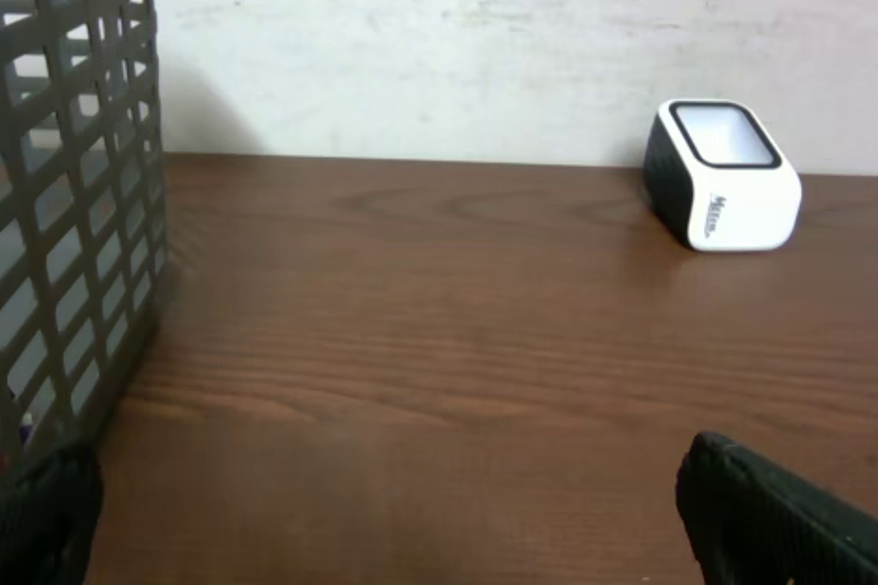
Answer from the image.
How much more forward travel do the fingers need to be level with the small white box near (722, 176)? 14.2in.
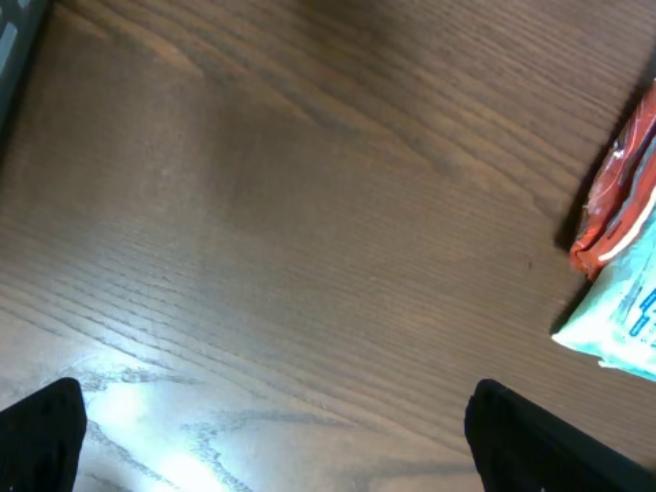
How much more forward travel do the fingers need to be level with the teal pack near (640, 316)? 6.6in.
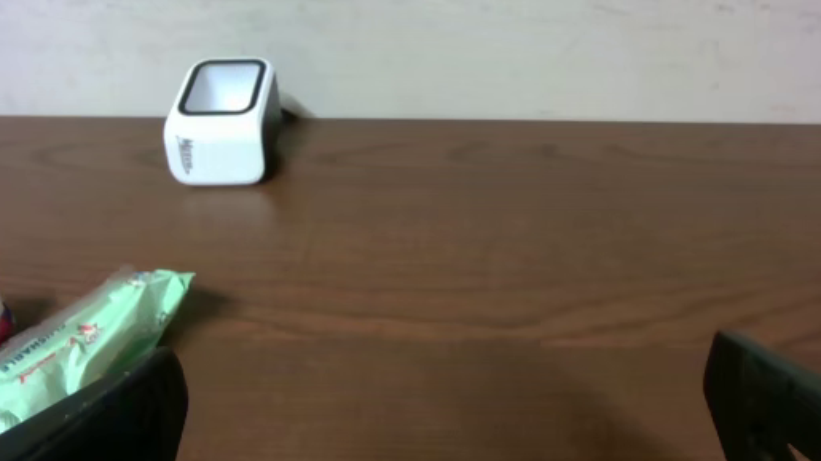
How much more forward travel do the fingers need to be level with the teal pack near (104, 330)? 5.8in.
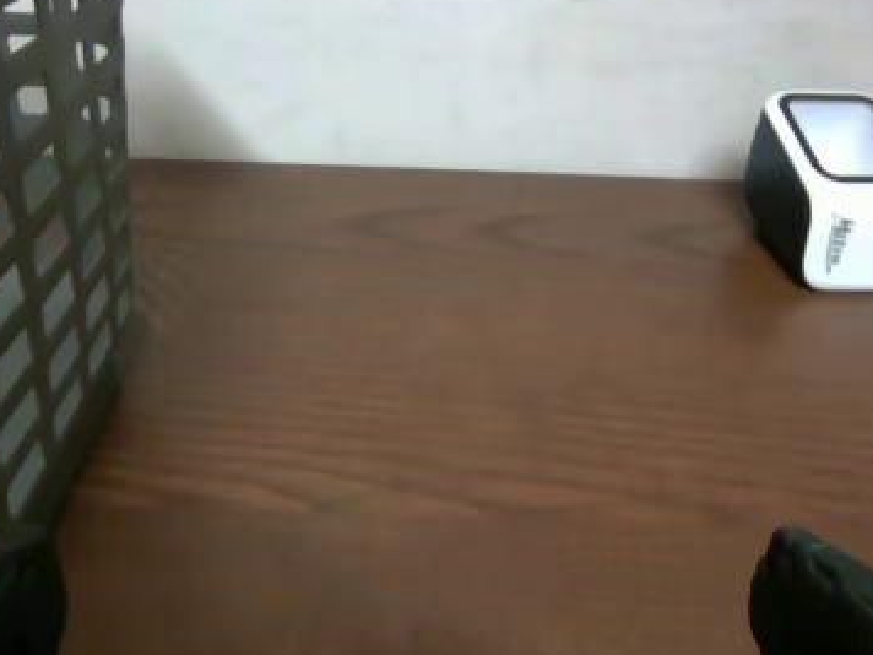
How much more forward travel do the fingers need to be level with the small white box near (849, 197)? 14.0in.
